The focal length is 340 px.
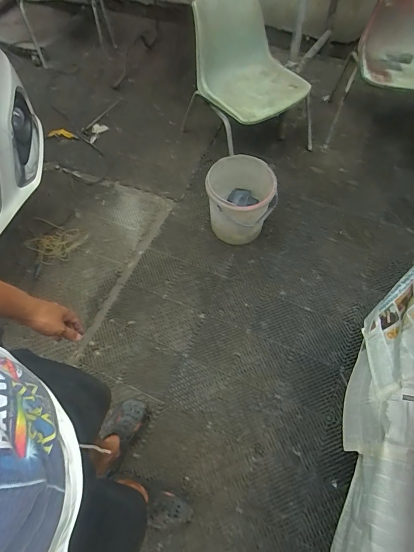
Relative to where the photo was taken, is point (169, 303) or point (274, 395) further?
point (169, 303)

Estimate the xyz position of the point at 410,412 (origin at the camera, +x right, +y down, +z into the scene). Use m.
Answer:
(0.412, 0.277, 0.683)

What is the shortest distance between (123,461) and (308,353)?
32.56 inches

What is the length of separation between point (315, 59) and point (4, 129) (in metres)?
2.108

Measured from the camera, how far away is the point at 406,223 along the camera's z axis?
5.541 ft

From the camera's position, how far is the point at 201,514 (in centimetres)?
116.0

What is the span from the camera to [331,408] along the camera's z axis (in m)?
1.288

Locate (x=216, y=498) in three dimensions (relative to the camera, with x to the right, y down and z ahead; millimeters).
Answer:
(34, 779, 1182)

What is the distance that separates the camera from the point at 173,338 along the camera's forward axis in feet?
4.750

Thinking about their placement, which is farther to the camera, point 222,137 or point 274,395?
point 222,137

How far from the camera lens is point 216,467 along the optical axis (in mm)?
1221

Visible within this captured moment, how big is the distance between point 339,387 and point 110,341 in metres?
0.954

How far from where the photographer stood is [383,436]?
0.707 m

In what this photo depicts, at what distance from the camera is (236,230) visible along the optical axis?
1.510m

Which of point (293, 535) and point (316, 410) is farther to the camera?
point (316, 410)

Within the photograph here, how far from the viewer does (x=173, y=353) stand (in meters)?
1.415

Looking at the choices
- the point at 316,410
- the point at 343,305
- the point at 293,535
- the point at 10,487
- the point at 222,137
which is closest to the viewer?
the point at 10,487

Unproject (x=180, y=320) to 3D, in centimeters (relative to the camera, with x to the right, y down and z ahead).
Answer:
(-11.8, 19.6, 148.3)

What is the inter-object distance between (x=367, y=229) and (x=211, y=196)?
0.830 metres

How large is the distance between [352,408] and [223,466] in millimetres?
584

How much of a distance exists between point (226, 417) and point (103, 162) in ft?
4.990

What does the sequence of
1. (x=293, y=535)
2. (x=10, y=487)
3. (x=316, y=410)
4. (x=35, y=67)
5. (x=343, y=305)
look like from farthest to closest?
(x=35, y=67)
(x=343, y=305)
(x=316, y=410)
(x=293, y=535)
(x=10, y=487)

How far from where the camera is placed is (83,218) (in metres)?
1.766
